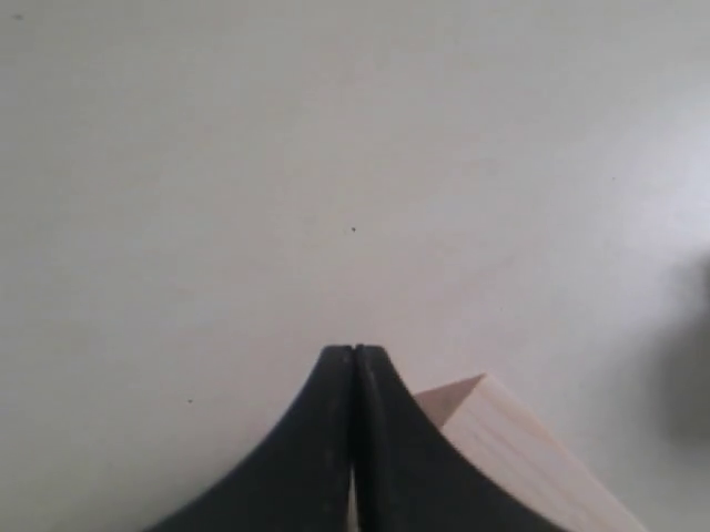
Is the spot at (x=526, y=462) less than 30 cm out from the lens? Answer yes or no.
yes
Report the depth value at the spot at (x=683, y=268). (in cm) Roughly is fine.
26 cm
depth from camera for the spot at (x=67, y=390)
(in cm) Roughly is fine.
18 cm
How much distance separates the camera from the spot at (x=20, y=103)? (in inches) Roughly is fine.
8 in
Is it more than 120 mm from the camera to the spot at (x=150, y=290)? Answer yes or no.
yes
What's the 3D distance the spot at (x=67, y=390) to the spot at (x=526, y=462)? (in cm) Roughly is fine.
14 cm
